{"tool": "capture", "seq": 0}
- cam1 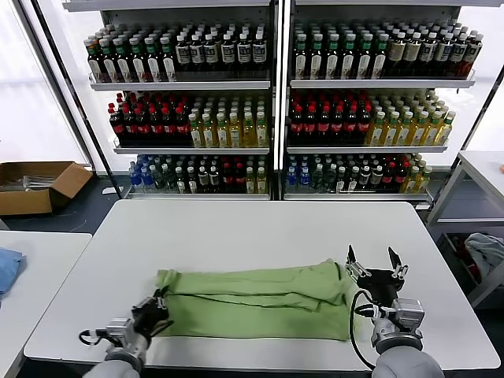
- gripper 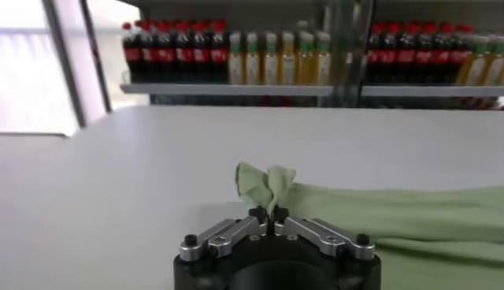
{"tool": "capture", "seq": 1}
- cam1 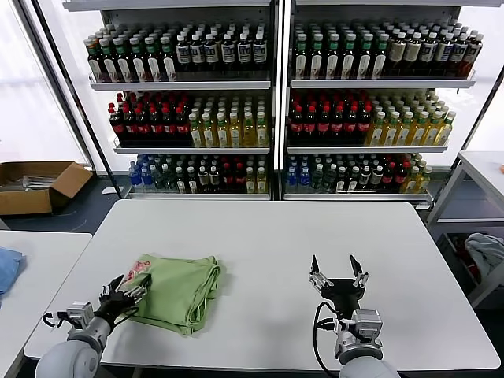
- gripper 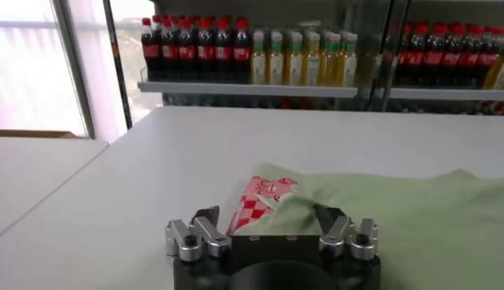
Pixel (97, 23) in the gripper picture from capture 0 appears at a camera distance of 1.579 m.
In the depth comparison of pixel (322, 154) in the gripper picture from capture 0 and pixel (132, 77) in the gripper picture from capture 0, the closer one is pixel (322, 154) in the gripper picture from capture 0.
